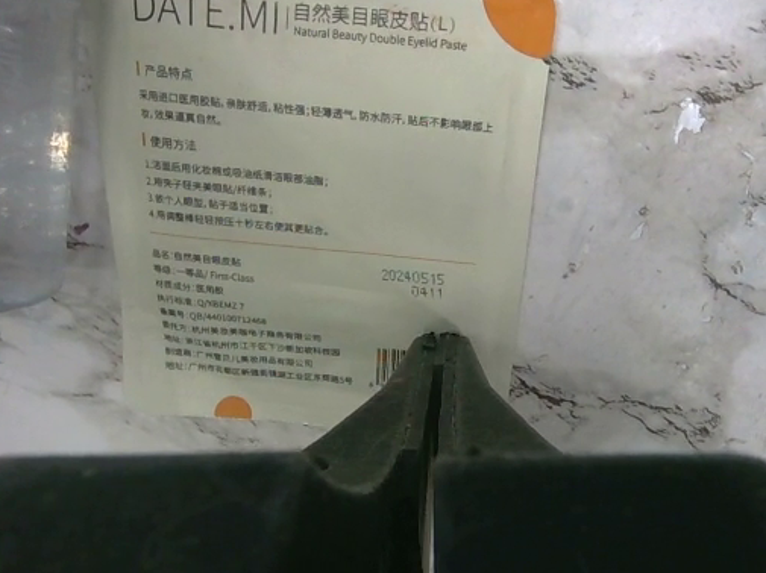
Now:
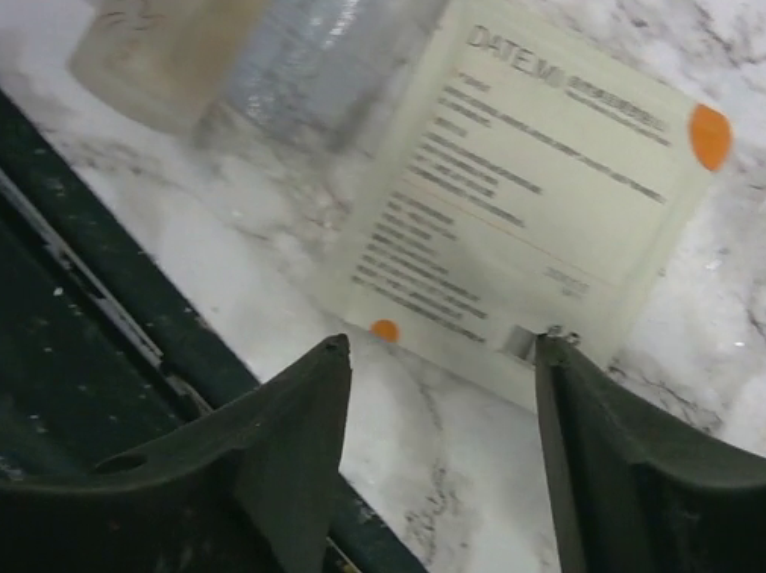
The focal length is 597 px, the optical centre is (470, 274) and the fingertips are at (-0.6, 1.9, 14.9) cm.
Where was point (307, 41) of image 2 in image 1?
out of view
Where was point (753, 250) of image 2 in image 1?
[683, 196]
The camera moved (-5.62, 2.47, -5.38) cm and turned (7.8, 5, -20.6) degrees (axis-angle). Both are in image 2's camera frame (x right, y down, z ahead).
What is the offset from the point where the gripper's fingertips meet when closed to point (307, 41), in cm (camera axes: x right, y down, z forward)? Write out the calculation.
In image 1: out of view, so can't triangulate
Depth: about 16.0 cm
Right of the camera = (x - centre x) * depth / focal length = (307 - 470) * 16.0 / 597 = -4.4 cm
Down from the camera = (y - centre y) * depth / focal length = (41 - 274) * 16.0 / 597 = -6.2 cm
From the fingertips = (right, down, depth) - fingertips = (-4.4, -6.2, 16.0) - (-0.6, 1.9, 14.9) = (-3.8, -8.1, 1.1) cm
Between the fingers? no
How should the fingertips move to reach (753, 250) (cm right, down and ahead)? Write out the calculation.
In image 1: (683, 196)
Lens distortion: small
Without the rotation = (683, 196) rotated by (-7.8, -5, 20.6) degrees = (626, 345)
Disparity in x = 626 - 753 = -127 px
Pixels from centre = 626 - 470 = 156 px
Depth = (focal length * move right - pixels from centre * move ahead) / disparity = (597 * (-5.62) - 156 * (-5.38)) / (-127) = (-3355.14 - (-839.28)) / (-127) = -2515.86 / (-127) = 19.8 cm
Right of the camera = (x - centre x) * depth / focal length = (753 - 470) * 19.8 / 597 = 9.4 cm
Down from the camera = (y - centre y) * depth / focal length = (250 - 274) * 19.8 / 597 = -0.8 cm
From the fingertips = (right, down, depth) - fingertips = (9.4, -0.8, 19.8) - (-0.6, 1.9, 14.9) = (10.0, -2.7, 4.9) cm
Between the fingers? no
